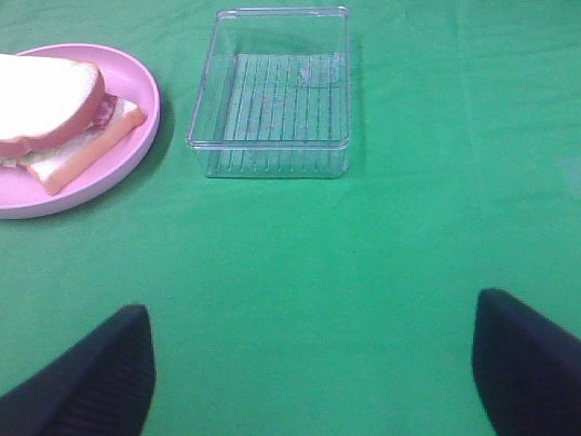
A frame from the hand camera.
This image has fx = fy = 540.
Prompt: What is the distance between the camera and the spot at pixel (326, 245)?
(A) 0.413 m
(B) 0.206 m
(C) 0.103 m
Response: (A) 0.413 m

Prompt: I need to know: is the spot at pixel (50, 136) over 0.3 m from the camera?
(A) Yes
(B) No
Response: (A) Yes

Prompt: Does the spot at pixel (337, 382) appear closer to the camera than the spot at pixel (537, 13) in this picture?
(A) No
(B) Yes
Response: (B) Yes

Prompt: Camera distance of the spot at pixel (177, 39)?
(A) 1.246 m
(B) 0.847 m
(C) 0.576 m
Response: (C) 0.576 m

